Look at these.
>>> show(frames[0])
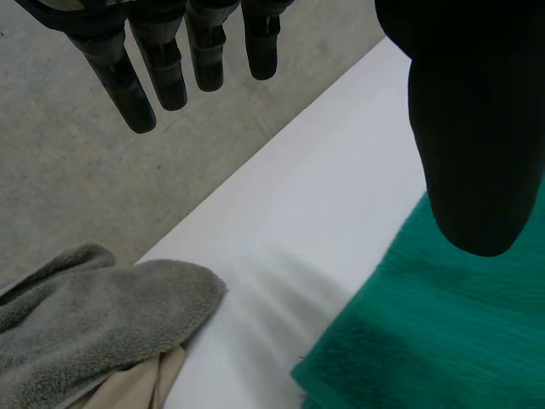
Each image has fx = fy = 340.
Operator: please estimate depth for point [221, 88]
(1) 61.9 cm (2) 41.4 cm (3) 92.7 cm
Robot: 1
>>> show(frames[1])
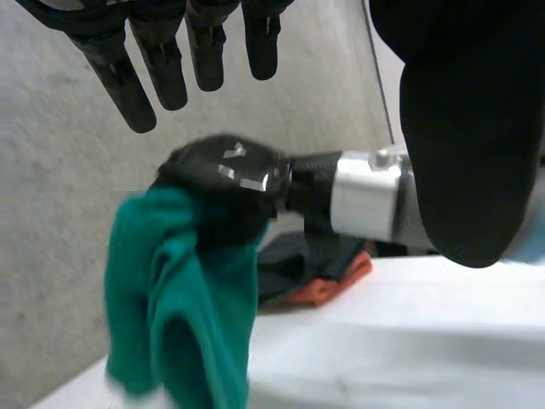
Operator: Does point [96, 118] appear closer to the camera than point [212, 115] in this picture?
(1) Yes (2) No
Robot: 1
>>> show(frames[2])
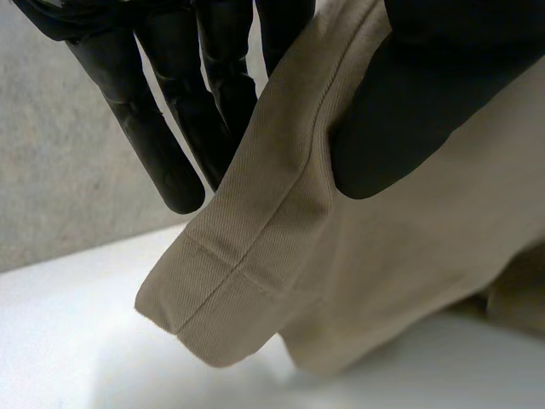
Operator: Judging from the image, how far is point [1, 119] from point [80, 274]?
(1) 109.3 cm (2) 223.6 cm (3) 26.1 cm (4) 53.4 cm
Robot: 3
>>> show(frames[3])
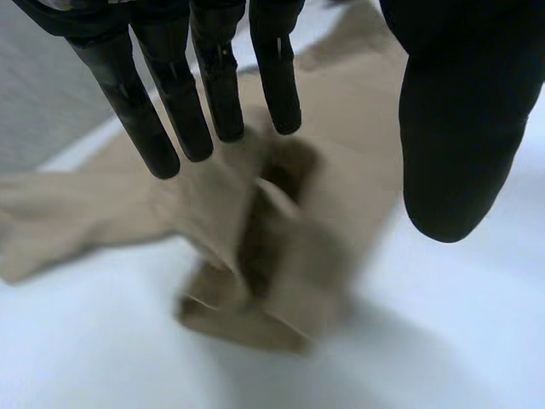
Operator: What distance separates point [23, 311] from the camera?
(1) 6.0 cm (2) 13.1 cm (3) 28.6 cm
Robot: 3
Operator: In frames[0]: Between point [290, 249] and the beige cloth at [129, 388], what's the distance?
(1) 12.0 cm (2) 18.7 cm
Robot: 2
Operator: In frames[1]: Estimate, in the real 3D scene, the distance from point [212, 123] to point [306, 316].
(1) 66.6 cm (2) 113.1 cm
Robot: 1
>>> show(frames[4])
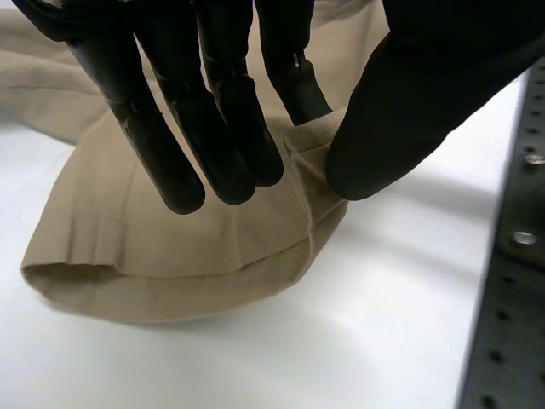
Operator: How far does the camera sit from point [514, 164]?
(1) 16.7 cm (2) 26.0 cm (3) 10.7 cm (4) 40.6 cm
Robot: 2
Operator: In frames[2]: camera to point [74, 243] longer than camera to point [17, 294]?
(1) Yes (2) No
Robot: 1
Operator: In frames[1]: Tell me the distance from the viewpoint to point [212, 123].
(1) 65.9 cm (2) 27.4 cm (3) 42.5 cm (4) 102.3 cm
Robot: 4
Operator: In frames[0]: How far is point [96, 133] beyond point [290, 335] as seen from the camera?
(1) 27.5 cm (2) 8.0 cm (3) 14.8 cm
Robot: 1
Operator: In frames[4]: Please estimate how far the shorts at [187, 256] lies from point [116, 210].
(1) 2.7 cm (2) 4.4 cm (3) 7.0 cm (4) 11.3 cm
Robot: 3
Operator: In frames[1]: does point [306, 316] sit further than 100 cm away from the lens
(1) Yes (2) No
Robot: 2
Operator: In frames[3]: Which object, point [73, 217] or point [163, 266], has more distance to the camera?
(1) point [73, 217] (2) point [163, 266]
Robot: 1
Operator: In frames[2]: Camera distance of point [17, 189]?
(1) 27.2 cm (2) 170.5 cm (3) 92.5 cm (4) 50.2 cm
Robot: 4
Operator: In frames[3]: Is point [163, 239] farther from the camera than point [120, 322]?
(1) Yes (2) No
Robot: 1
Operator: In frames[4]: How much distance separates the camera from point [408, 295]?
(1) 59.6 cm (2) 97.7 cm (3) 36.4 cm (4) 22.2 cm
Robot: 4
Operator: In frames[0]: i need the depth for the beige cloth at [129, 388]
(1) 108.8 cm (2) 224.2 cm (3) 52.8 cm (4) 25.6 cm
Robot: 4
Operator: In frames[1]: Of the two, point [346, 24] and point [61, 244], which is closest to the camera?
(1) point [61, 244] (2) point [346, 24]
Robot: 1
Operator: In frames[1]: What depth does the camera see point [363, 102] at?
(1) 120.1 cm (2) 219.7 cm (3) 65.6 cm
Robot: 2
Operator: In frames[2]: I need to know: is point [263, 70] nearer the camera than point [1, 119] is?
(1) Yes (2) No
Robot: 2
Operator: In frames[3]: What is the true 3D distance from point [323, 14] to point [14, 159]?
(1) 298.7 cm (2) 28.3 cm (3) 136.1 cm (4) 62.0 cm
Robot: 4
